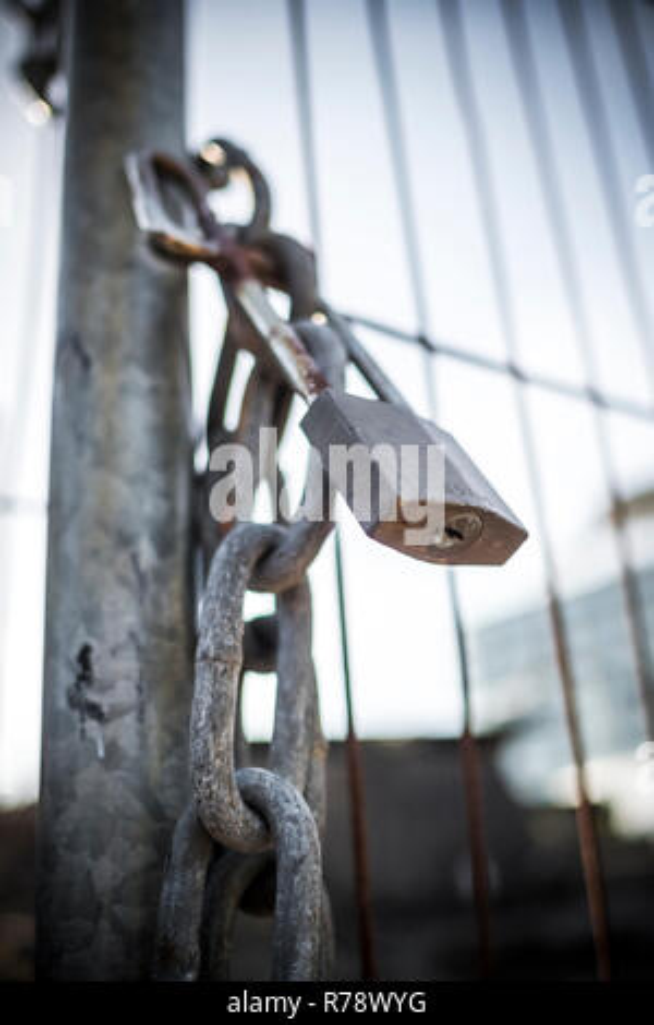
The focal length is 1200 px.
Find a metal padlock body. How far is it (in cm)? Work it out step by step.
Location: (454, 489)
Edges: (317, 398), (509, 557)
Size in pixels = sqrt((509 - 317)^2 + (557 - 398)^2) = 249 px
True size ≈ 4.9 cm
Depth = focal length * true size / size in pixels = 1200 * 4.9 / 249 = 23.6 cm
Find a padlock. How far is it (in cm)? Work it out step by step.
Location: (345, 415)
Edges: (127, 162), (489, 563)
Size in pixels = sqrt((489 - 127)^2 + (563 - 162)^2) = 540 px
True size ≈ 10.6 cm
Depth = focal length * true size / size in pixels = 1200 * 10.6 / 540 = 23.6 cm
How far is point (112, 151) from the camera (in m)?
0.312
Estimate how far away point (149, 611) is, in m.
0.272
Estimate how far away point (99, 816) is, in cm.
25.6
